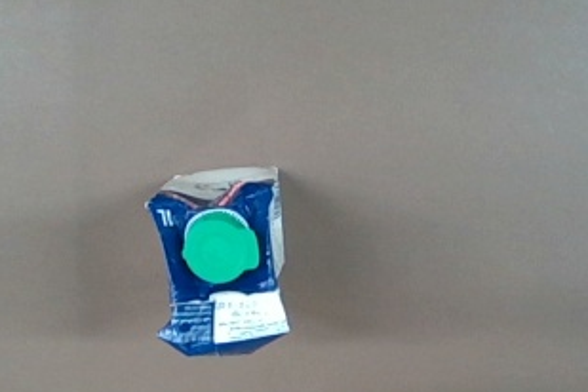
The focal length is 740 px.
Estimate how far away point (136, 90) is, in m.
0.511
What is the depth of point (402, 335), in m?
0.550
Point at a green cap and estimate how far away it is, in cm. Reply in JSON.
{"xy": [219, 238], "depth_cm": 33.0}
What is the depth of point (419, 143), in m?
0.518
